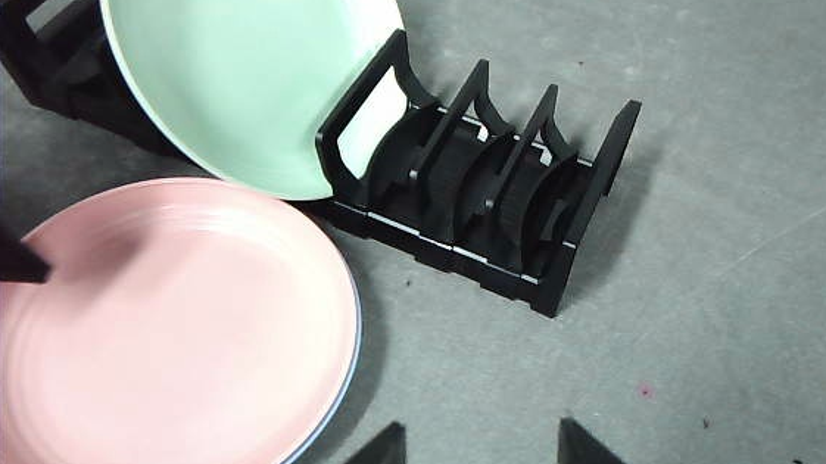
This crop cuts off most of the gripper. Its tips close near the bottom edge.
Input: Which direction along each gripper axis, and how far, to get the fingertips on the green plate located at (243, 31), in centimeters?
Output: Left: 14.4 cm / up: 6.8 cm / forward: 33.0 cm.
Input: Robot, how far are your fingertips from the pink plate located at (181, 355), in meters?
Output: 0.308 m.
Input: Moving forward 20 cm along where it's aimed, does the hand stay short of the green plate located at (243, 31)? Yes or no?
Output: Yes.
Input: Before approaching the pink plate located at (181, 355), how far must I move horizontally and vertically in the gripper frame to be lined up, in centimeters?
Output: Left: 17.0 cm / down: 10.3 cm.
